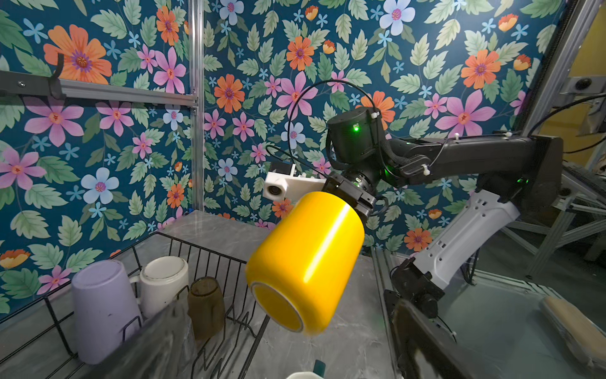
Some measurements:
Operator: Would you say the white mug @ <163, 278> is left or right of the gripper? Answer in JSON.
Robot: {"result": "left"}
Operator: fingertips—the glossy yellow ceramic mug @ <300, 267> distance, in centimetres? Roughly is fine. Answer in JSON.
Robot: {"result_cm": 6}
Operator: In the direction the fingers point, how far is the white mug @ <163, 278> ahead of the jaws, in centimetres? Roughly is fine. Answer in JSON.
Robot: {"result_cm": 22}
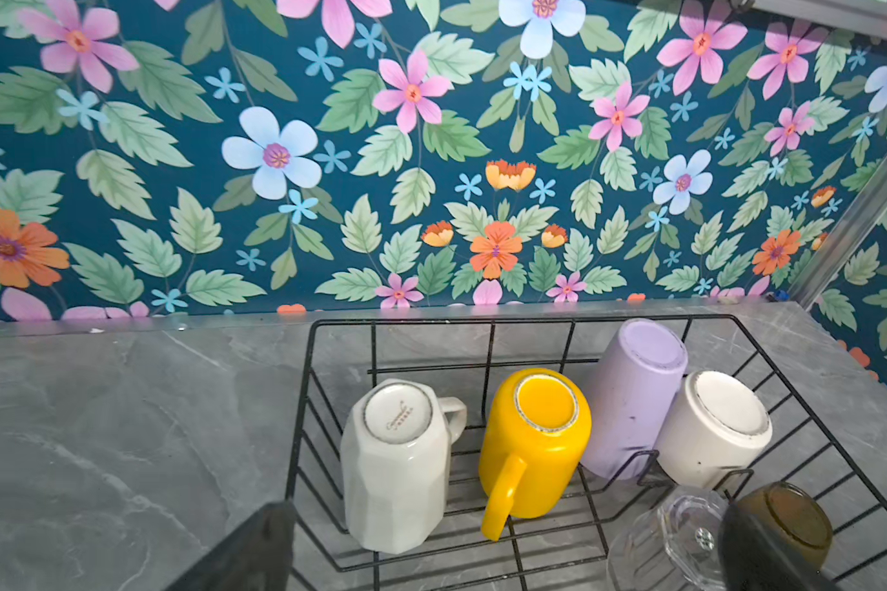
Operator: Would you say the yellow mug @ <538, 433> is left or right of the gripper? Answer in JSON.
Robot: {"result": "right"}
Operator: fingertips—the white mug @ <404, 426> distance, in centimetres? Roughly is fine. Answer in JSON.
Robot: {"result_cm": 21}
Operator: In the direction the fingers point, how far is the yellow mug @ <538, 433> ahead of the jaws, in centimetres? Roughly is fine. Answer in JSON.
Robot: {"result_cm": 18}
